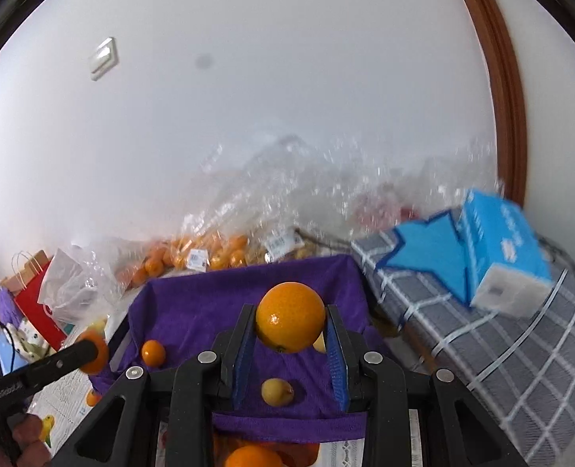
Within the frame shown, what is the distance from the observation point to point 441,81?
32.5 cm

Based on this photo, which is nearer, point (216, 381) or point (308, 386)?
point (216, 381)

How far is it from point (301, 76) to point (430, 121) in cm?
25.1

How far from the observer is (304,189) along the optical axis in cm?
40.4

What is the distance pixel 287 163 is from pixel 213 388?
0.389m

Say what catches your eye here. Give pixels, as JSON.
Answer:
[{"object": "blue tissue pack", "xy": [502, 252]}, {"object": "grey checked cloth", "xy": [502, 359]}]

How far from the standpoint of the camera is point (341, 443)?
13.6cm

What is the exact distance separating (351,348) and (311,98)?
0.409 metres

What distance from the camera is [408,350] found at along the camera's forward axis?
0.638 feet

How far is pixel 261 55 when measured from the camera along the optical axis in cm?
34.7

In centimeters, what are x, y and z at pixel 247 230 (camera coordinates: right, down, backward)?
(-6.9, -0.5, -42.1)

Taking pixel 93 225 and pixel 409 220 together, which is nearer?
pixel 409 220

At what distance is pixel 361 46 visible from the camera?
0.321 metres

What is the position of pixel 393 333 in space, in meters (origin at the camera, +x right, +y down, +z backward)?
(0.110, 0.102, -0.219)

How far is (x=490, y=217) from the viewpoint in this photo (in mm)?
199

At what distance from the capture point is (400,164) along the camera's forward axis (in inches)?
15.31

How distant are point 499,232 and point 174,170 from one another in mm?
543

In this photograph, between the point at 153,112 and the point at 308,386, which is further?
the point at 153,112
